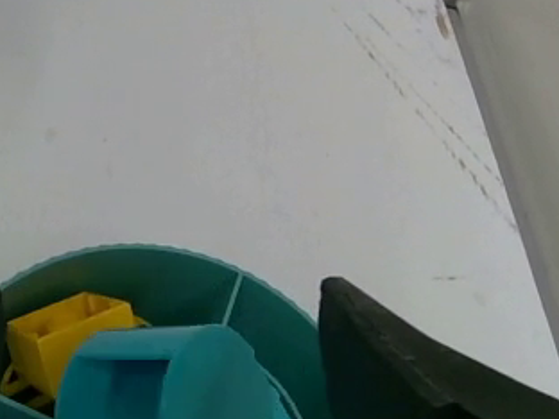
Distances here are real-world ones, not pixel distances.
Prompt: Quick check: how far is the spot at pixel (404, 410) from the spot at pixel (491, 357)?
Response: 33 centimeters

Prompt: the depth at the spot at pixel (493, 43)?
Response: 58 centimeters

Prompt: Find the distance between the spot at pixel (391, 158) and the camera.
Response: 46 centimeters

Prompt: Range to the spot at pixel (404, 410)?
Response: 10 centimeters

Prompt: Distance from camera to the spot at pixel (232, 135): does it exceed 20 centimeters?
Response: Yes

